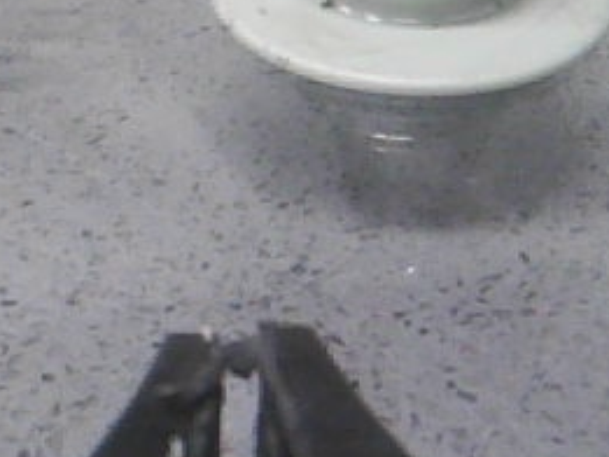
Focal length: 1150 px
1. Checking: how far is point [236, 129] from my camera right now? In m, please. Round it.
0.23 m
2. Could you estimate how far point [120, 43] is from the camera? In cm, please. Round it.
25 cm
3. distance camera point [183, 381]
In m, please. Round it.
0.10 m
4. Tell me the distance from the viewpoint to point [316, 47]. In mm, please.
184 mm
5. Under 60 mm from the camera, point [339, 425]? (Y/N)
N
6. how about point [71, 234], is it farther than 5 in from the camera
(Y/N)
Y
